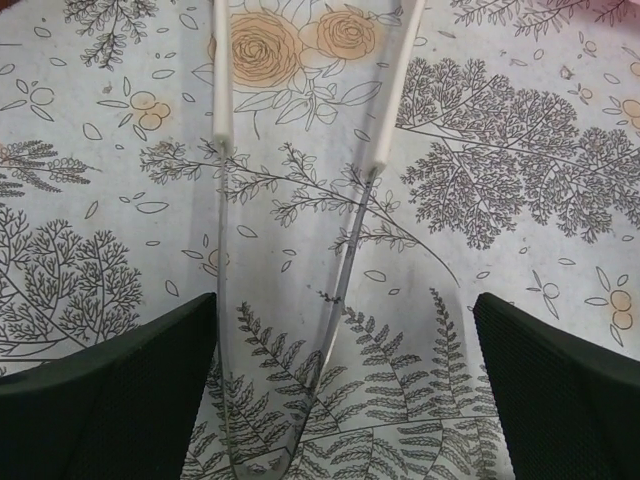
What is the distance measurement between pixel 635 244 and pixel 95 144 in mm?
226

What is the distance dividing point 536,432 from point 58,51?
214 mm

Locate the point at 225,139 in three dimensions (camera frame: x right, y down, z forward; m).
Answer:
(-0.036, -0.039, 0.171)

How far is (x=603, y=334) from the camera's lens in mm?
164

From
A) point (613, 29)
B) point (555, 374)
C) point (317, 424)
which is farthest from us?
point (613, 29)

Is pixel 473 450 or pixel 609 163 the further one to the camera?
pixel 609 163

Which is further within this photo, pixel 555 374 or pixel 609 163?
pixel 609 163

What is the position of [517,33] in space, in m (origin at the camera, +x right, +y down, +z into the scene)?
(0.096, -0.100, 0.201)

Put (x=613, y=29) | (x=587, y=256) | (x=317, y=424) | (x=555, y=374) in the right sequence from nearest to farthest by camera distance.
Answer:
(x=555, y=374) < (x=317, y=424) < (x=587, y=256) < (x=613, y=29)

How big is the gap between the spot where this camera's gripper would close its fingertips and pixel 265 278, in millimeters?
33

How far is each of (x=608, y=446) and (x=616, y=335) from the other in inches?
4.71

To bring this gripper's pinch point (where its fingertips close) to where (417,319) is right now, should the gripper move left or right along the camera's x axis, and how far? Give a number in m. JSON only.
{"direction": "right", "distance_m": 0.027}

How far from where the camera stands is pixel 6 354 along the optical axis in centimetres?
14.9

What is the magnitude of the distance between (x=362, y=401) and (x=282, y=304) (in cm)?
4.5

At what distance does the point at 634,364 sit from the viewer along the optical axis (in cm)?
7.9

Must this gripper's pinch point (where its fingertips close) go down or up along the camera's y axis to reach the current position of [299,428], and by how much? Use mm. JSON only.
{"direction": "down", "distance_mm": 44}

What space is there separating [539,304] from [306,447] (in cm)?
10.5

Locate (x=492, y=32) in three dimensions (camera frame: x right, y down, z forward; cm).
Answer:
(8.3, -10.0, 20.0)

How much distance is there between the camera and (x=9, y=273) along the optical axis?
0.511ft

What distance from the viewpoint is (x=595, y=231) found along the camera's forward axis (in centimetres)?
17.6

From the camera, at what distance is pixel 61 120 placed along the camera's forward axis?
6.78 inches

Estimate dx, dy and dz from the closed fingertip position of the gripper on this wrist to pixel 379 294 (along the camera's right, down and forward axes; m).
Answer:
(0.013, 0.000, 0.013)

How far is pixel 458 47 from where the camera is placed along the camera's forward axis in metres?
0.196

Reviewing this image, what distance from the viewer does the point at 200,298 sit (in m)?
0.141

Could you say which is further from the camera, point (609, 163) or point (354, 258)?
point (609, 163)

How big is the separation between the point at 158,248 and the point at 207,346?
4.5 cm

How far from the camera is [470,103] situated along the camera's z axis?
7.41 inches
